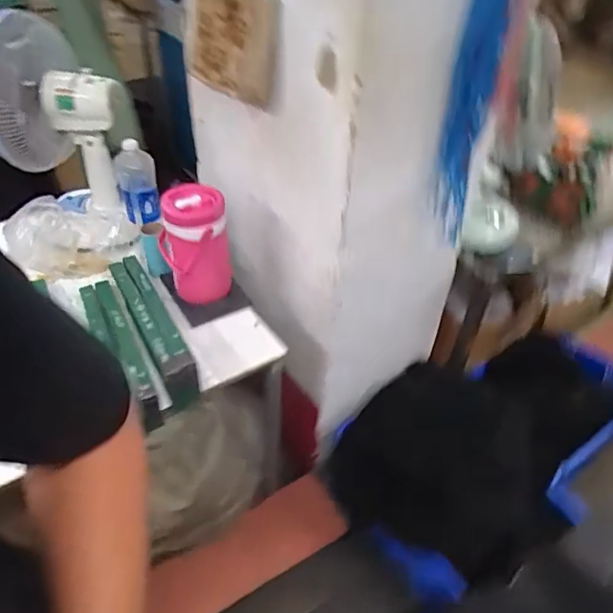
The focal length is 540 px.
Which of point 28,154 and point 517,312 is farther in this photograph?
point 517,312

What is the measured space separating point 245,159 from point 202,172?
0.209m

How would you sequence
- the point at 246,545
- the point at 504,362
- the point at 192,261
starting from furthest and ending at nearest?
the point at 504,362, the point at 246,545, the point at 192,261

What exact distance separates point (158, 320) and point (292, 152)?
454 millimetres

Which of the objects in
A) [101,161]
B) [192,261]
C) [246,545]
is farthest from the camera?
[246,545]

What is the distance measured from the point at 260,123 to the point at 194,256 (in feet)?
1.083

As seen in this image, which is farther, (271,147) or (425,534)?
(425,534)

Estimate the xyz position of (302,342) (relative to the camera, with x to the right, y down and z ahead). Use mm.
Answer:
(-12, 97, 1441)

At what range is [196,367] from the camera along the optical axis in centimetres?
102.8

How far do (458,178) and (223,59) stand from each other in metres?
0.586

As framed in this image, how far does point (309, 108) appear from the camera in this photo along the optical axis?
3.347 feet

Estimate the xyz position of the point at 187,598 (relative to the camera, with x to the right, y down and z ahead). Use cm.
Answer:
(-30.0, 73.4, 134.7)

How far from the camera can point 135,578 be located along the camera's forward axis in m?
0.368

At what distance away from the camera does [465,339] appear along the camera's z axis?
1754 millimetres

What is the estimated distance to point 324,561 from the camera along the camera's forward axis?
145.9cm

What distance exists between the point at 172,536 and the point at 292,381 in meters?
0.508

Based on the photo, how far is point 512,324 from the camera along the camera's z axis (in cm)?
193.7

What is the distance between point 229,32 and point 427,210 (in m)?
0.567

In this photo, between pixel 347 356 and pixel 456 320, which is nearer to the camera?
pixel 347 356

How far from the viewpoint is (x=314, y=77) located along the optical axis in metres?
0.958

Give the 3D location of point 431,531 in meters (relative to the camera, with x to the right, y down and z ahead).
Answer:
(0.373, 0.671, 1.598)

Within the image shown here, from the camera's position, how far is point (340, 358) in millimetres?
1397

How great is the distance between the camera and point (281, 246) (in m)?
1.337
